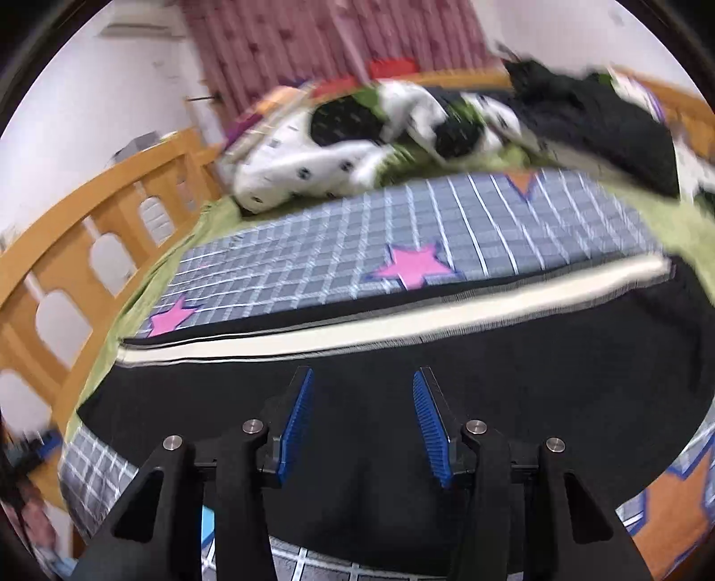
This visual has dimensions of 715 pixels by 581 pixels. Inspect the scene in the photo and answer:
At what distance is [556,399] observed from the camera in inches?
6.83

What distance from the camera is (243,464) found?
2.57 inches

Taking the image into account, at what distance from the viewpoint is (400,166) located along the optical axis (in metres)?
0.561

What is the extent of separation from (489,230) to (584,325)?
223 mm

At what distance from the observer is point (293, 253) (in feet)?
1.584

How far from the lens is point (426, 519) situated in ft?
0.464

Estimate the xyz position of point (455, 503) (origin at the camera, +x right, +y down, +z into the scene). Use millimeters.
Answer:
(64, 136, 144)

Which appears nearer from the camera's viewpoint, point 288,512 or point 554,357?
point 288,512

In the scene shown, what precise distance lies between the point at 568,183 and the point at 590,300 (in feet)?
1.019

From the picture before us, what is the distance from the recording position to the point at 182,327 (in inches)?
16.66

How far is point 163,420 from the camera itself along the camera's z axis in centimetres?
27.0

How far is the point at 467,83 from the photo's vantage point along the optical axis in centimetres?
69.8

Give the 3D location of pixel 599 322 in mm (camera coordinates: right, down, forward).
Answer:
(230, 17, 194)

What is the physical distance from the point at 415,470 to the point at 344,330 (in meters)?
0.168

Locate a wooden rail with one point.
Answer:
(67, 267)

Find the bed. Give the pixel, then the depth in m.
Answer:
[312,250], 0.474 m

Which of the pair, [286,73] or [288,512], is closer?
[288,512]

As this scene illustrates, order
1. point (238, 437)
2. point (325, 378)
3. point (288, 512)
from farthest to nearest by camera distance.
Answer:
point (325, 378) → point (288, 512) → point (238, 437)

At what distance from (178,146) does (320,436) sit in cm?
118.0

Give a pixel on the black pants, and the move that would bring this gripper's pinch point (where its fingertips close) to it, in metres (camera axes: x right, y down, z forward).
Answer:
[402, 366], offset (0.035, 0.019, 0.114)
